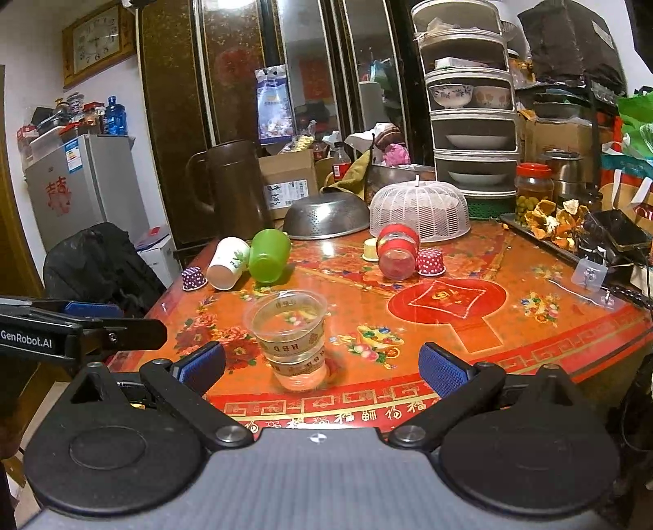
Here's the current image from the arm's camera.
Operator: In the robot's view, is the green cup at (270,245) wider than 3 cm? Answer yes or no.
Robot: yes
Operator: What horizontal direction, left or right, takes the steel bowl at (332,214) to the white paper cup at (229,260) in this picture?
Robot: left
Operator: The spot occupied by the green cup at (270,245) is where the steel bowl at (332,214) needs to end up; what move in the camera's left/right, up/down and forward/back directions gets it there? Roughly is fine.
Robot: left: 11 cm; down: 9 cm; back: 20 cm
